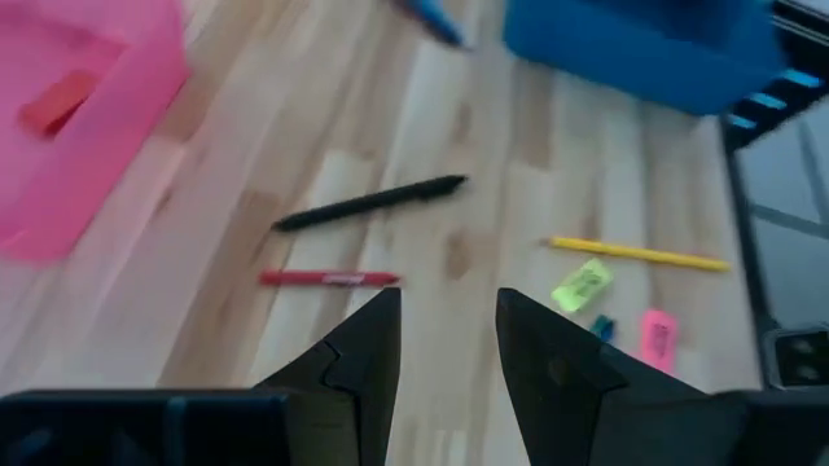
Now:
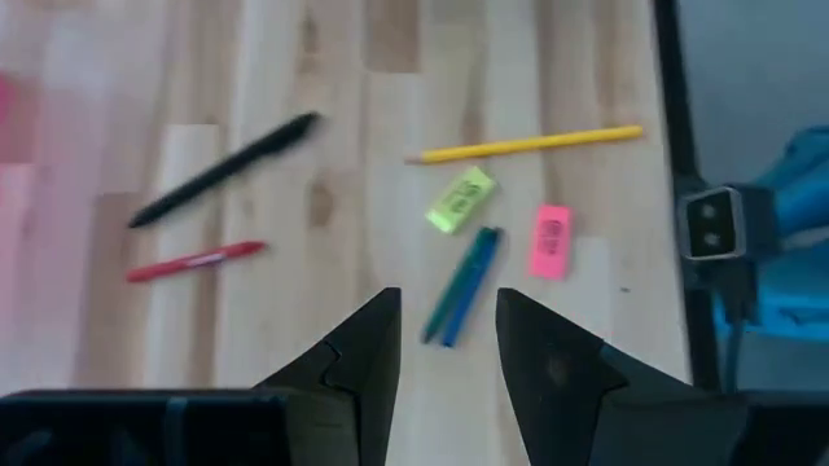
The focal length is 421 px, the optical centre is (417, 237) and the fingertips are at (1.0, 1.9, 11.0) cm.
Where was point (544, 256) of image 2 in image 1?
[655, 355]
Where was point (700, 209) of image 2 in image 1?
[791, 343]
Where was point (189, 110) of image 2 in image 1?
[351, 142]
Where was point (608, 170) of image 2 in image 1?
[700, 293]
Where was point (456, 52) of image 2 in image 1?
[581, 166]
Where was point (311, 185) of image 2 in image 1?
[450, 239]
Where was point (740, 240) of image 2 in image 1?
out of view
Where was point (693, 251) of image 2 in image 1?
[784, 381]
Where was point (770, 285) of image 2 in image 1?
out of view
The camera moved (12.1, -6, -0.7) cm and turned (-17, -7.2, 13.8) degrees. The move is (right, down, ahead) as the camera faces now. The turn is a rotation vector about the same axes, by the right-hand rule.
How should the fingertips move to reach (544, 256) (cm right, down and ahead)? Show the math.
Same point in image 1: (655, 355)
Lens distortion: small
Corrected for the turn = (655, 355) rotated by (17, 7.2, -13.8) degrees = (733, 162)
Shift in x = 733 − 544 = 189 px
Pixels from centre = 733 − 417 = 316 px
Depth = (focal length × move right − pixels from centre × move ahead) / shift = (421 × 12.1 − 316 × (-0.7)) / 189 = (5094.1 − (-221.2)) / 189 = 5315.3 / 189 = 28.1 cm
Right of the camera = (x − centre x) × depth / focal length = (544 − 417) × 28.1 / 421 = 8.5 cm
Down from the camera = (y − centre y) × depth / focal length = (256 − 237) × 28.1 / 421 = 1.3 cm
Offset = (right, down, depth) − fingertips = (8.5, 1.3, 28.1) − (1.0, 1.9, 11.0) = (7.5, -0.6, 17.1) cm
If I closed now, would that point be between the fingertips? no
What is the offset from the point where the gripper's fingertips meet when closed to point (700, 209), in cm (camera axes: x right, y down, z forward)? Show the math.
Same point in image 1: (791, 343)
Lens distortion: small
Corrected for the turn = (791, 343) rotated by (17, 7.2, -13.8) degrees = (900, 111)
Shift in x = 900 − 700 = 200 px
Pixels from centre = 900 − 417 = 483 px
Depth = (focal length × move right − pixels from centre × move ahead) / shift = (421 × 12.1 − 483 × (-0.7)) / 200 = (5094.1 − (-338.1)) / 200 = 5432.2 / 200 = 27.2 cm
Right of the camera ≈ 18.5 cm
Down from the camera ≈ -1.8 cm
Offset = (right, down, depth) − fingertips = (18.5, -1.8, 27.2) − (1.0, 1.9, 11.0) = (17.5, -3.7, 16.2) cm
If I closed now, would that point be between the fingertips? no
